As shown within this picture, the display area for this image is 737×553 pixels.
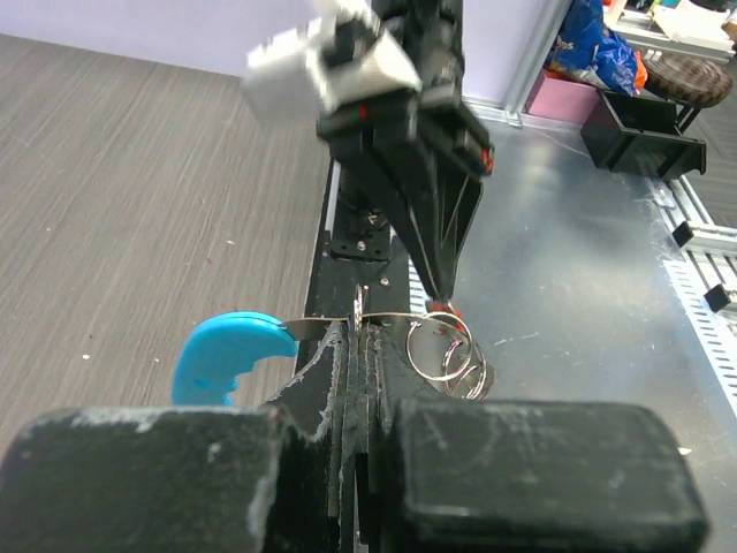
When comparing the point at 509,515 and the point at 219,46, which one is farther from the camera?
the point at 219,46

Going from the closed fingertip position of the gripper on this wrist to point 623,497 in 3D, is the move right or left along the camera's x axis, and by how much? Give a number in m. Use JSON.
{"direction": "right", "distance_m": 0.021}

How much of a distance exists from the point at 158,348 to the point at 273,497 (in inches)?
17.34

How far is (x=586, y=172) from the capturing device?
718mm

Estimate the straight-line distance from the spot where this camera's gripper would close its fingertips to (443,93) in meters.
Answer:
0.139

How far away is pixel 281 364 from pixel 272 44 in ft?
1.028

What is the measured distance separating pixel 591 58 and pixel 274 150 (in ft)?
1.687

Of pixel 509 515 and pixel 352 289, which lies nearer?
pixel 509 515

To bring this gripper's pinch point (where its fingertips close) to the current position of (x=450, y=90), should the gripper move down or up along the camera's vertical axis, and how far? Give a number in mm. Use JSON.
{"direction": "up", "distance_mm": 112}

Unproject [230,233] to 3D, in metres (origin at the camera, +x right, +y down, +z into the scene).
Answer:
(-0.161, -0.053, 0.525)

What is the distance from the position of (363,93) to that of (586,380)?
0.404 metres

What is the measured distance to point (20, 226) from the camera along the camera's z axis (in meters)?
0.483

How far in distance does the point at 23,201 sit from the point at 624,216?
2.577 feet

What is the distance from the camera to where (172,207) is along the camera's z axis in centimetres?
53.5

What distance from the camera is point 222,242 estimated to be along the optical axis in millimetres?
515

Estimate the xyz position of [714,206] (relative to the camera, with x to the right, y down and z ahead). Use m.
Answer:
(1.651, -0.344, 2.137)

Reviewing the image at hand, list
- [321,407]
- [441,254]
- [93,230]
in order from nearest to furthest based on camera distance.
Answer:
[321,407] → [441,254] → [93,230]

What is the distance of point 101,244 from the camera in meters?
0.486

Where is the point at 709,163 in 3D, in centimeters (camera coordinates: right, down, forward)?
(182.3, -62.0, 239.1)

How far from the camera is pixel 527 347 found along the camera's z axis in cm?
49.2

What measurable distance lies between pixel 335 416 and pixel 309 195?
0.533 m

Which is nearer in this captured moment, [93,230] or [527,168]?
[93,230]

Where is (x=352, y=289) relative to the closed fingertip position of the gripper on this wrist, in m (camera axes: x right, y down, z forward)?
(-0.015, -0.006, 0.352)

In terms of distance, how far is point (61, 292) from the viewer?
44.4 centimetres

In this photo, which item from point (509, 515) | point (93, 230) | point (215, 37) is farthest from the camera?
point (215, 37)

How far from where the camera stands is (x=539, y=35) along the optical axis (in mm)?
688

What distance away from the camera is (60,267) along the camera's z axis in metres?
0.460
